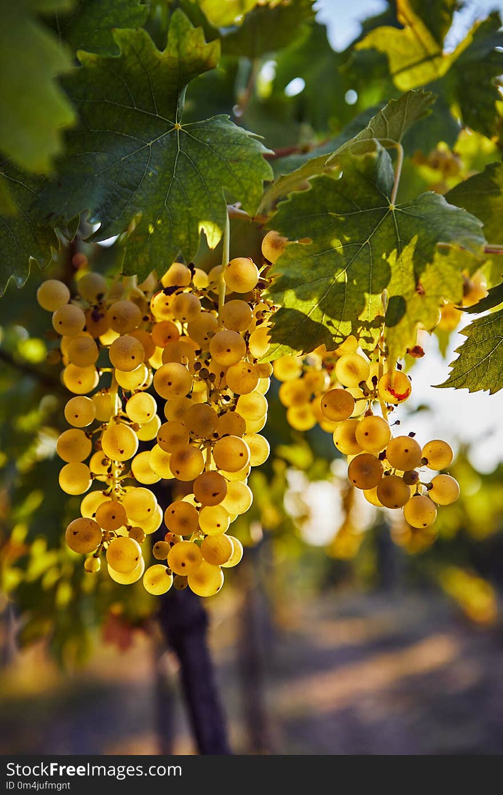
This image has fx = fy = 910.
- Can you tell how far the grape leaf @ (151, 151) is from the camera?
- About 461 mm.
- From the grape bunch @ (195, 424), how far is the grape stem @ (224, 263)?
- About 86 mm.
- Depth reading at point (129, 524)?
- About 457 mm.
- dist the grape leaf @ (151, 151) to point (204, 386)?
- About 122 mm.
